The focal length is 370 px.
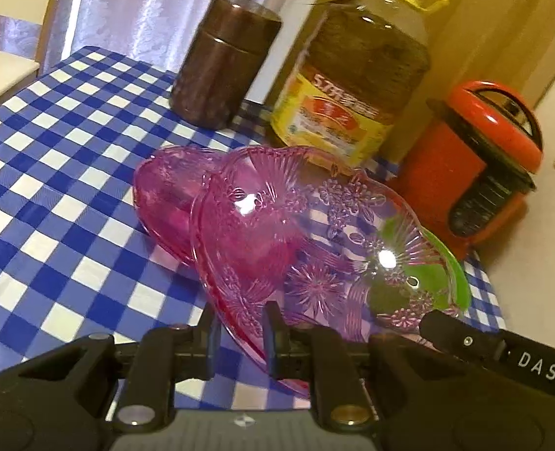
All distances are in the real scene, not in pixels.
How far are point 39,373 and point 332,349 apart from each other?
0.247 feet

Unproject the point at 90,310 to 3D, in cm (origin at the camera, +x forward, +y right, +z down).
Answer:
(26.3, -15.1, 7.0)

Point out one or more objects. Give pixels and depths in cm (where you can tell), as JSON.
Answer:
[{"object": "blue checked tablecloth", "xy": [8, 205], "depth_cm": 27.9}, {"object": "clear pink patterned glass dish", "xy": [277, 249]}]

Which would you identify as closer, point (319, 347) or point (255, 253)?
point (319, 347)

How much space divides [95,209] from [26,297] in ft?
0.40

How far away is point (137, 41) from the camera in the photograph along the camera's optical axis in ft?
4.30

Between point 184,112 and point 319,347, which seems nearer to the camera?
point 319,347

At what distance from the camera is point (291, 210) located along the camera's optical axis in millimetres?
229

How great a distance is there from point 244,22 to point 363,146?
0.777ft

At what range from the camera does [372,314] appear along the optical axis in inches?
8.36

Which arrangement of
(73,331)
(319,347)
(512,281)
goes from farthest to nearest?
(512,281), (73,331), (319,347)

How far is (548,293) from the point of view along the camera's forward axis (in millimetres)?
489

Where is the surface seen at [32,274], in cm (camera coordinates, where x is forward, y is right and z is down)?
(25.3, -20.4, 4.2)

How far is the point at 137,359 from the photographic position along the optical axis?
0.08 meters

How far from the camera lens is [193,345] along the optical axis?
0.320ft

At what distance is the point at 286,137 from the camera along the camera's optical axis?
1.673 ft

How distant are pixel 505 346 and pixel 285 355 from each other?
0.347 feet

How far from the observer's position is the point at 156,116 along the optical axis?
0.49m
